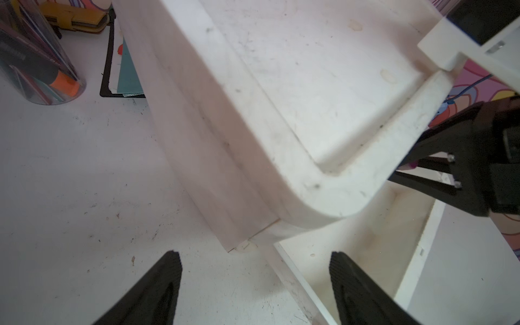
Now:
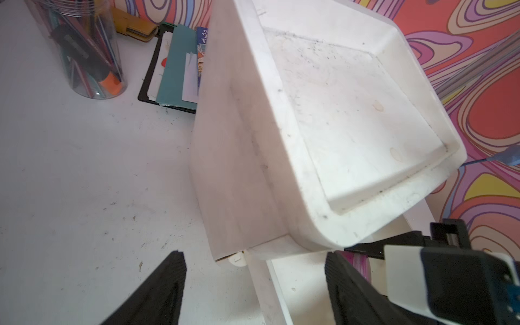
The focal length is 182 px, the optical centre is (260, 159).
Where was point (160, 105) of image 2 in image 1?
[125, 96]
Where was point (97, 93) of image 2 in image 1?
[54, 98]
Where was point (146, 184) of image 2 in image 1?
[125, 180]
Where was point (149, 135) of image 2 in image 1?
[119, 130]
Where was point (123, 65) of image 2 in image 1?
[75, 62]
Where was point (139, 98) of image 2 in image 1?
[101, 94]
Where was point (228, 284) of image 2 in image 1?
[229, 261]
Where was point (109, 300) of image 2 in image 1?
[107, 299]
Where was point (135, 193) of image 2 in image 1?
[114, 191]
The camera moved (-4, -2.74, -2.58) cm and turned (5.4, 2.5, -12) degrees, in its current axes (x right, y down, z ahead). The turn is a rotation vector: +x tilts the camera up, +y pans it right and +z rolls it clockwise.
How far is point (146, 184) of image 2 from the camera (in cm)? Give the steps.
Match in image 1: (125, 180)
Lens distortion: small
With the camera's turn undone = (125, 180) rotated by (-5.4, -2.5, 12) degrees = (108, 168)
Parallax in x = 108 - 146 = -38 px
Pixels from centre = 108 - 260 = -152 px
Depth = (focal length * move right - pixels from centre * move ahead) / parallax = (182 * (-4) - (-152) * (-2.58)) / (-38) = (-728 - 392.16) / (-38) = -1120.16 / (-38) = 29.5 cm
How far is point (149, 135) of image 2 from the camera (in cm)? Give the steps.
Match in image 1: (119, 130)
Lens distortion: small
With the camera's turn undone = (119, 130) rotated by (-5.4, -2.5, 12) degrees = (116, 117)
Parallax in x = 116 - 149 = -33 px
Pixels from centre = 116 - 260 = -144 px
Depth = (focal length * move right - pixels from centre * move ahead) / parallax = (182 * (-4) - (-144) * (-2.58)) / (-33) = (-728 - 371.52) / (-33) = -1099.52 / (-33) = 33.3 cm
